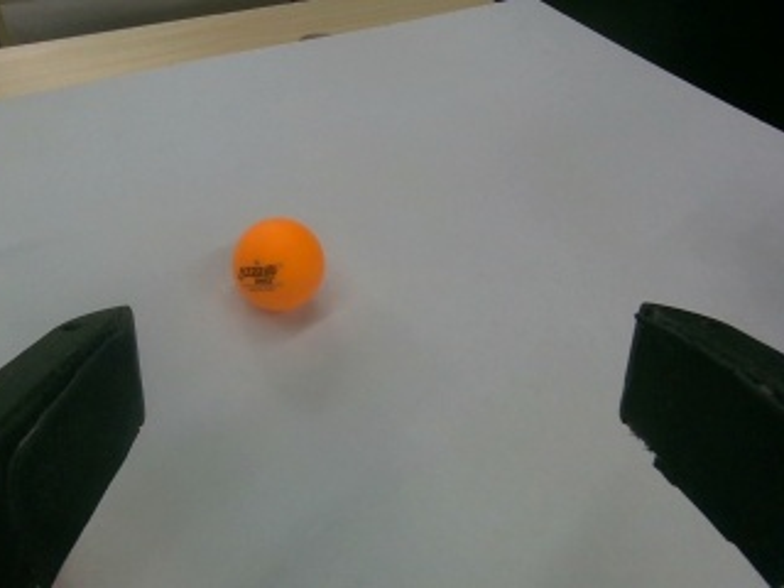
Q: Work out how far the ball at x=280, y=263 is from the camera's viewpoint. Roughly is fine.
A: 0.21 meters.
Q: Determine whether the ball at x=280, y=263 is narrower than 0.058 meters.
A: Yes.
